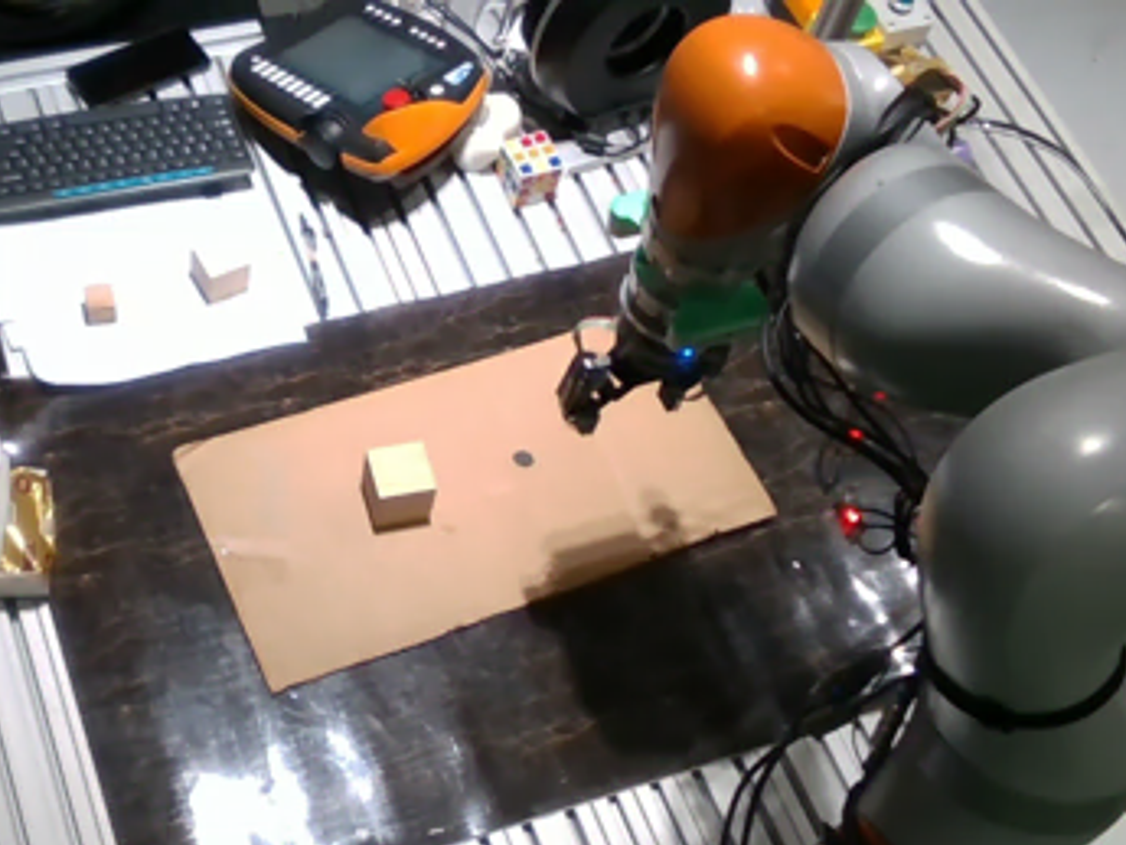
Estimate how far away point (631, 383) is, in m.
1.259
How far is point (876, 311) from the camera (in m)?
0.843
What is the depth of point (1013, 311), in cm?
81.0
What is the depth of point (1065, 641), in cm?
73.8
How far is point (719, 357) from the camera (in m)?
1.282
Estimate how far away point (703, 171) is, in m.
0.990
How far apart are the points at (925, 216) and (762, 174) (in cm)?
16.6
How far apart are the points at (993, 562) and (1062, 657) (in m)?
0.070
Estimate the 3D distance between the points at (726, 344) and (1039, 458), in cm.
57.4
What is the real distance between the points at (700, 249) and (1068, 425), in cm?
40.5
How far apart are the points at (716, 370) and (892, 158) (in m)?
0.430
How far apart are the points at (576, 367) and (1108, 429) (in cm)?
58.5
